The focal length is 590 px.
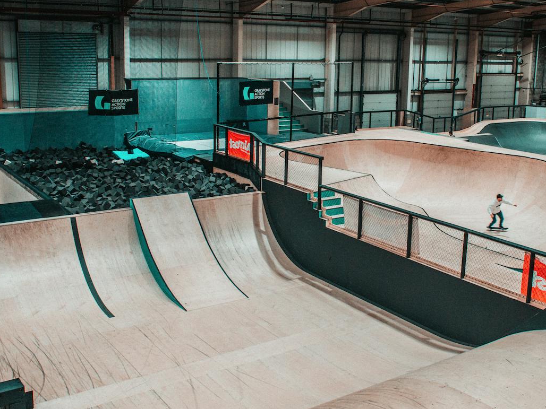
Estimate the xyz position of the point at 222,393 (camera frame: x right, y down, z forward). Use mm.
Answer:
(-553, 2113, 6749)

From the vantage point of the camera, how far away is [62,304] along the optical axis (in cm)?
889

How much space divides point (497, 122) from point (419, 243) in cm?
1494

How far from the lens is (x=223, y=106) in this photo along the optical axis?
21914mm

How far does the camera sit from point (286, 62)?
25.4m

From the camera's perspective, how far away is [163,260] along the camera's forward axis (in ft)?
32.4

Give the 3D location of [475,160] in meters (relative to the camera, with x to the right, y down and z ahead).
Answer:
(4.90, -1.07, 13.80)

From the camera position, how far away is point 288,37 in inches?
996

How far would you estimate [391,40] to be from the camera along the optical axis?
2864 centimetres

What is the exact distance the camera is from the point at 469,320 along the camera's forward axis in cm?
758

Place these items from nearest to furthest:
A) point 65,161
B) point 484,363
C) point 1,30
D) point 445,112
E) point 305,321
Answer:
point 484,363
point 305,321
point 65,161
point 1,30
point 445,112

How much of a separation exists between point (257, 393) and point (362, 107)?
2277cm

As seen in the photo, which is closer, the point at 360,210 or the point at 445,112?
the point at 360,210

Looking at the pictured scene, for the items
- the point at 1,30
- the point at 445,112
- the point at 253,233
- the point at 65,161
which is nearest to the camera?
the point at 253,233

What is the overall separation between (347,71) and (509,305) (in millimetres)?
21788

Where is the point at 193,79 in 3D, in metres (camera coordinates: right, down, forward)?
(-2.80, -4.48, 20.97)

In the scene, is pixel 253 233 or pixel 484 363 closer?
pixel 484 363

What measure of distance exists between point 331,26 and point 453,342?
2064 centimetres

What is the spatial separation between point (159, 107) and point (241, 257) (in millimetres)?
10956

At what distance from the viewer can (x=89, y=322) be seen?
848cm

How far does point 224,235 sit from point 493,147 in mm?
7710

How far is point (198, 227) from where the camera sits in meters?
10.6

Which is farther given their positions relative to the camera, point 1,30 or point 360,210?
point 1,30
